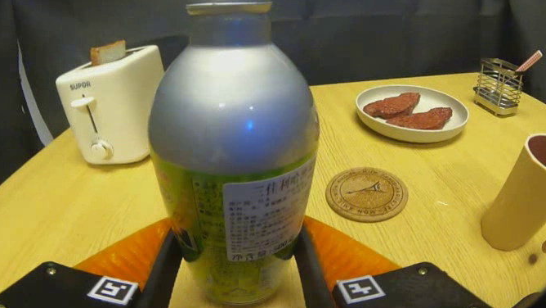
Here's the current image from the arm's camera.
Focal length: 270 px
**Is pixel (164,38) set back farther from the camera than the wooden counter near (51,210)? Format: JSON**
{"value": true}

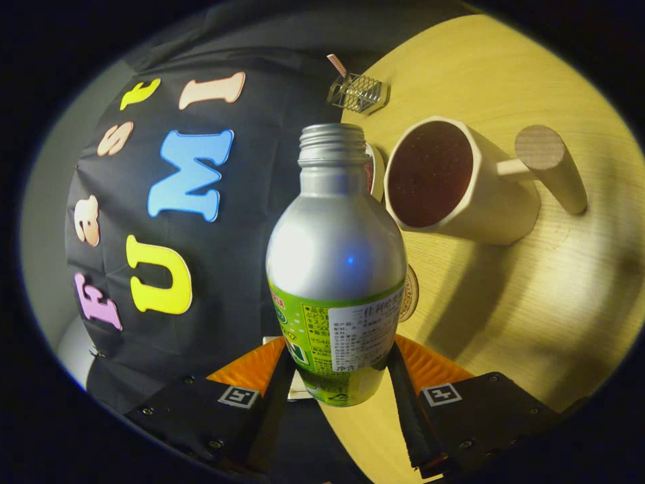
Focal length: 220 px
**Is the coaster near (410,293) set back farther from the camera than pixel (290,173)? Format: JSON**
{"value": false}

